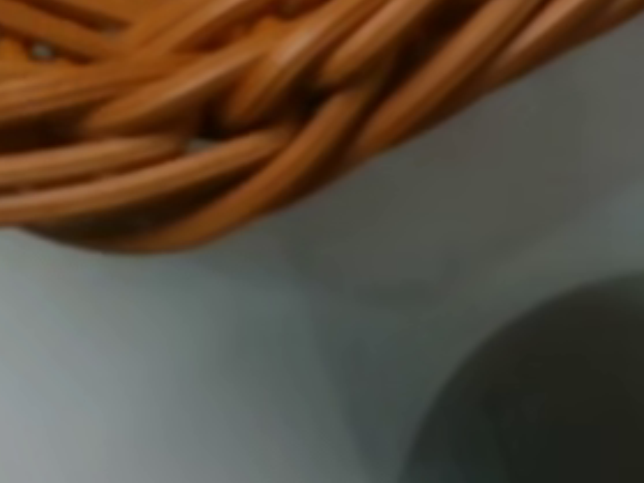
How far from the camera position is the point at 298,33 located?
10.2cm

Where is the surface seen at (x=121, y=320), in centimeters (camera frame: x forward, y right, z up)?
(17.9, -2.6, -1.0)

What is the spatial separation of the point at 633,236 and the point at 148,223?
0.287 ft

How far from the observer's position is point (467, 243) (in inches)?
6.97

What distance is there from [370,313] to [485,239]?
0.058ft

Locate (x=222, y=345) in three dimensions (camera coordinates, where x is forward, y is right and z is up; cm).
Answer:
(18.0, -1.3, -1.3)

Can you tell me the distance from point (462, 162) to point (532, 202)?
10mm

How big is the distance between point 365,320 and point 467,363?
14mm

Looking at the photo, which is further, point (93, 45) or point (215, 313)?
point (215, 313)

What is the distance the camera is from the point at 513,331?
17.8 centimetres

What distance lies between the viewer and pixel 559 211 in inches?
6.94

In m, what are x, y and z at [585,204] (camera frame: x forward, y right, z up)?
(0.176, 0.034, 0.005)

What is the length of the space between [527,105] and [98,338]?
6.2 centimetres

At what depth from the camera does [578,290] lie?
0.582ft

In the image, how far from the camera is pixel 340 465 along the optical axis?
18.2cm

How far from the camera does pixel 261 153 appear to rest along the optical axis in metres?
0.104

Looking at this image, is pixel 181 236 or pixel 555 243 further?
pixel 555 243

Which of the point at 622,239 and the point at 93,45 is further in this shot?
the point at 622,239

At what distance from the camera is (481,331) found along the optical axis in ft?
0.587

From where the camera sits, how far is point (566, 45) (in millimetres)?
106
